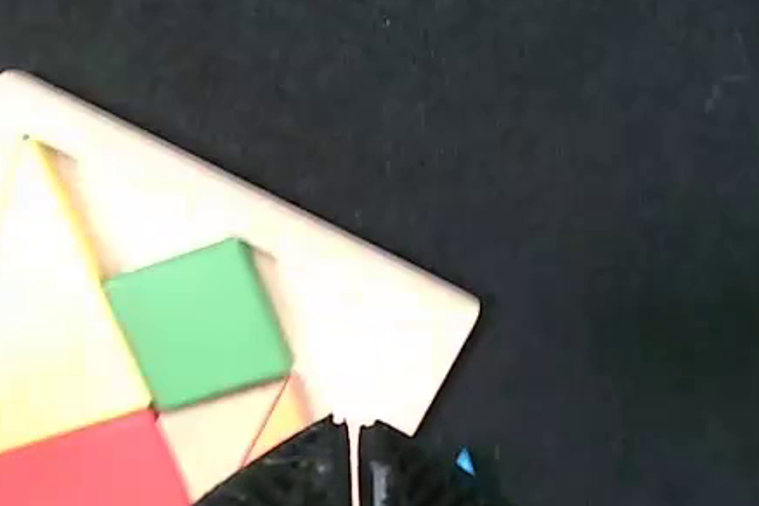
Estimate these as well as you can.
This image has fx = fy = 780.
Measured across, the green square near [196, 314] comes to 3.7 cm.
